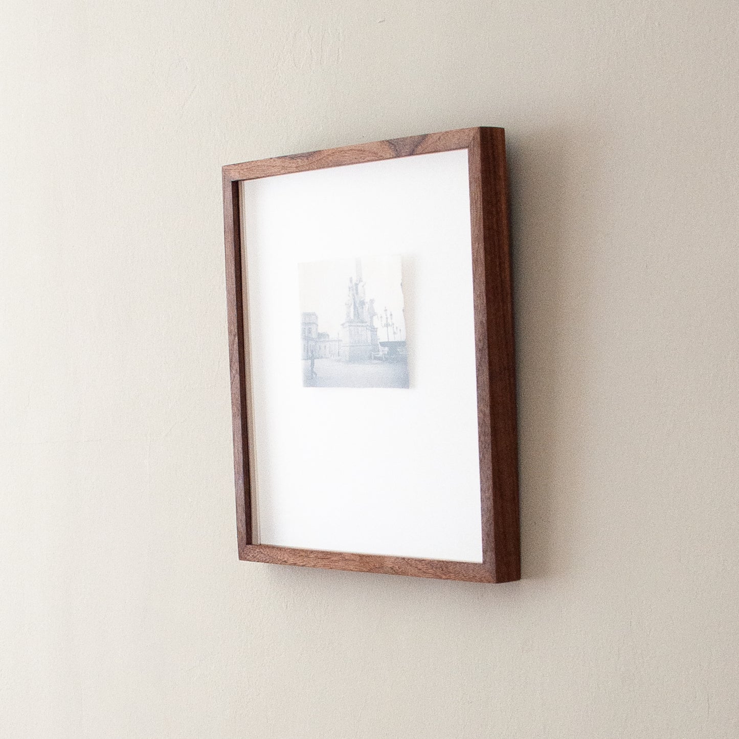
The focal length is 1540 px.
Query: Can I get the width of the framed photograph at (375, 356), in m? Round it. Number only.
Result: 0.18
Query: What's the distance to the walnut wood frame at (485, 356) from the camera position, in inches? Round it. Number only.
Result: 37
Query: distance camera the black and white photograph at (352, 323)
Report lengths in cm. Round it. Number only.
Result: 101
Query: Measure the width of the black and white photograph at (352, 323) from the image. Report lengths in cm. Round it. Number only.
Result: 8
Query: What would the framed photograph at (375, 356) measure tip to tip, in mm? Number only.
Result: 276
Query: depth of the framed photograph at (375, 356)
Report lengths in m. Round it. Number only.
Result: 1.00
